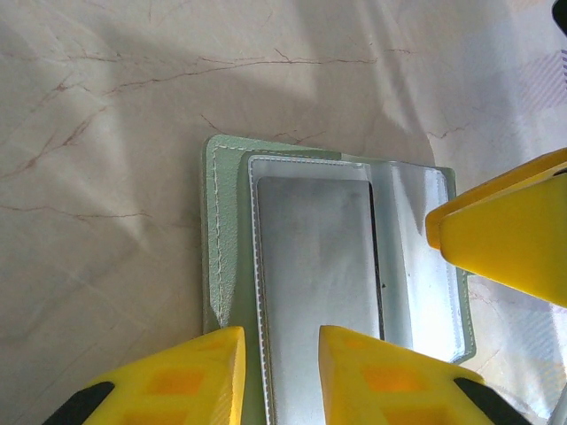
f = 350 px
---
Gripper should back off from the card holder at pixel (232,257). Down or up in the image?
down
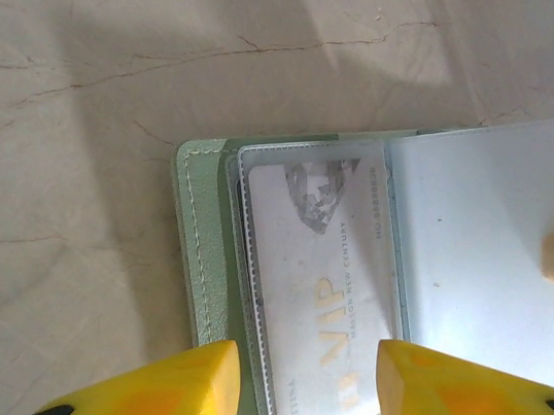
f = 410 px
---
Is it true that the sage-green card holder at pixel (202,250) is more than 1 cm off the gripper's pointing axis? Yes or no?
Yes.
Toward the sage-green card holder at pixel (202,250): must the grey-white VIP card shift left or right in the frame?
left
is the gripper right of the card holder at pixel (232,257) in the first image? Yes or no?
Yes.
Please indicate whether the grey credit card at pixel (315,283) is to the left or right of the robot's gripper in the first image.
right
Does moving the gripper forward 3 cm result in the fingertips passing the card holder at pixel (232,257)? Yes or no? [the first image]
Yes.
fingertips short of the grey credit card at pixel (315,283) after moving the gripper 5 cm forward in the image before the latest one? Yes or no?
No.
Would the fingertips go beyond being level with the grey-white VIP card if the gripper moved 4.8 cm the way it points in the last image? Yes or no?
Yes.
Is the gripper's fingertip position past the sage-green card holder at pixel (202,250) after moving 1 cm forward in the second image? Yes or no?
No.
